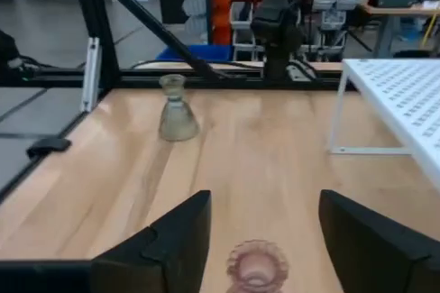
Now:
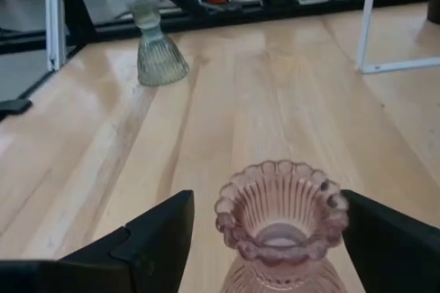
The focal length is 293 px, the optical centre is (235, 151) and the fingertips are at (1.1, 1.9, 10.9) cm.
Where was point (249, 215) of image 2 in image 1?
[242, 266]
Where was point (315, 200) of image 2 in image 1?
[274, 263]
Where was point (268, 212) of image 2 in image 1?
[251, 265]
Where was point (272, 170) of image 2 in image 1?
[256, 245]
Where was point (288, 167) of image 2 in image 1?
[264, 244]
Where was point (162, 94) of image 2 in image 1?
[177, 150]
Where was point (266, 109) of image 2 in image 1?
[256, 176]
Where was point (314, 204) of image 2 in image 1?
[274, 264]
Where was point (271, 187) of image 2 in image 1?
[254, 253]
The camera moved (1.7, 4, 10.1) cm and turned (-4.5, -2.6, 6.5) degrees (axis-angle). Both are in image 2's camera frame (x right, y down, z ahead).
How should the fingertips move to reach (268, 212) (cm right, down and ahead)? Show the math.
In image 1: (251, 265)
Lens distortion: small, but the parallax is too slight for a reliable depth
Depth: about 10.0 cm
Right of the camera = (x - centre x) * depth / focal length = (268 - 235) * 10.0 / 293 = 1.1 cm
Down from the camera = (y - centre y) * depth / focal length = (212 - 151) * 10.0 / 293 = 2.1 cm
From the fingertips = (right, down, depth) - fingertips = (1.1, 2.1, 10.0) - (1.1, 1.9, 10.9) = (0.0, 0.2, -0.9) cm
Between the fingers? yes
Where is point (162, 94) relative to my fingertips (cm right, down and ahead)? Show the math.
In image 1: (177, 150)
Lens distortion: small
Without the rotation = (177, 150) rotated by (4.5, 2.6, -6.5) degrees = (190, 133)
Shift in y = 133 - 94 = 39 px
Pixels from centre = 133 - 151 = -18 px
Depth = (focal length * move down - pixels from centre * move ahead) / shift = (293 * 4 - (-18) * 10.1) / 39 = (1172 - (-181.8)) / 39 = 1353.8 / 39 = 34.7 cm
Right of the camera = (x - centre x) * depth / focal length = (162 - 235) * 34.7 / 293 = -8.6 cm
Down from the camera = (y - centre y) * depth / focal length = (94 - 151) * 34.7 / 293 = -6.8 cm
From the fingertips = (right, down, depth) - fingertips = (-8.6, -6.8, 34.7) - (1.1, 1.9, 10.9) = (-9.7, -8.7, 23.8) cm
Between the fingers? no
